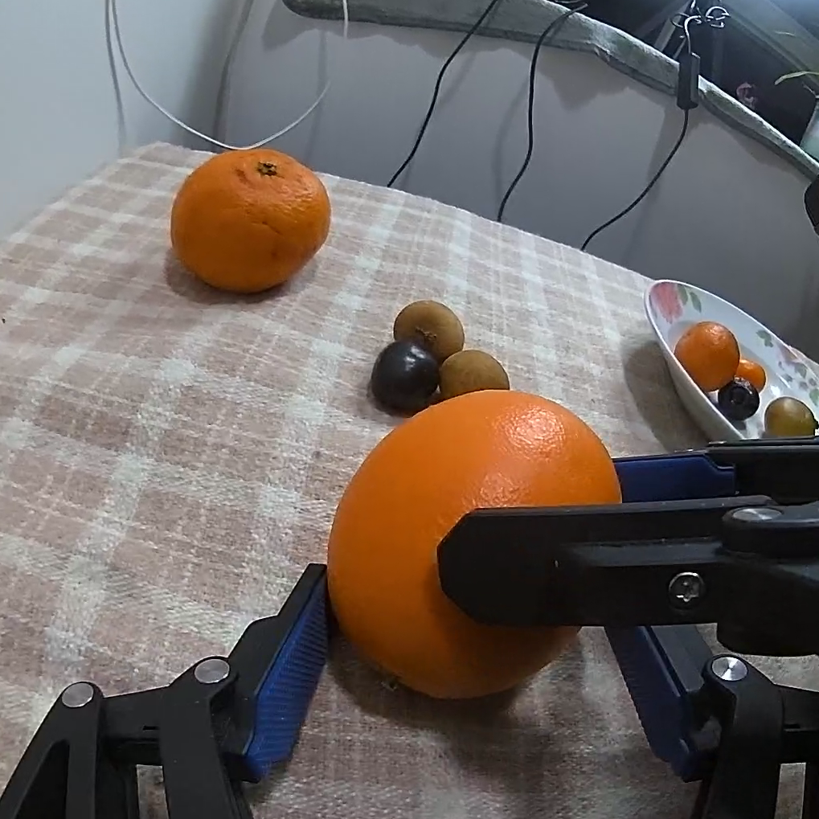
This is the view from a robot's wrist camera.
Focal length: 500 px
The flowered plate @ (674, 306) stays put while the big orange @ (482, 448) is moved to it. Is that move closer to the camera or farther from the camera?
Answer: Farther.
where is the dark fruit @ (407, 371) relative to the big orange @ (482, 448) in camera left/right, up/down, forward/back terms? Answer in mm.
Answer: 25 mm to the left, 26 mm up and 77 mm forward.
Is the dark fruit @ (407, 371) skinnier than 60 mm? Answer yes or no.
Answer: Yes.
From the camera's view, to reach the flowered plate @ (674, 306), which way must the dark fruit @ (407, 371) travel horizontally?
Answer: Right.
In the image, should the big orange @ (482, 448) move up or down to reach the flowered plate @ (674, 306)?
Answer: Up.
